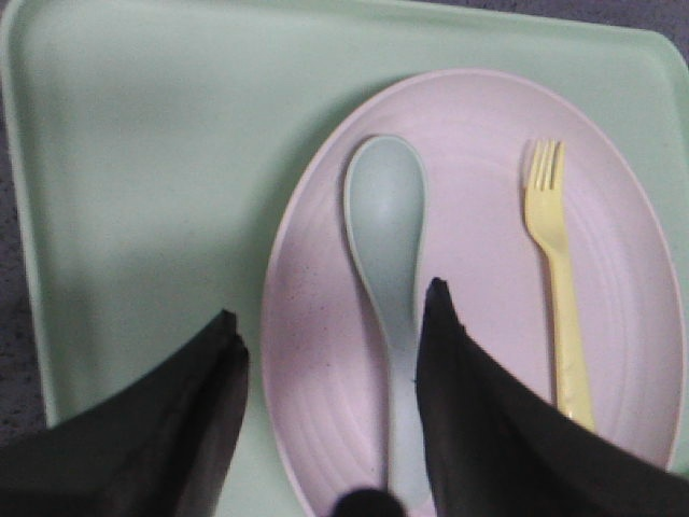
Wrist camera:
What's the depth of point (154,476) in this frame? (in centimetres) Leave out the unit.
7.1

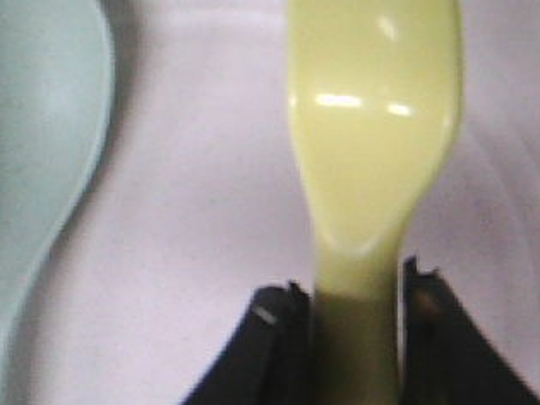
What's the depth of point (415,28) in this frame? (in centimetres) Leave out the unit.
10.9

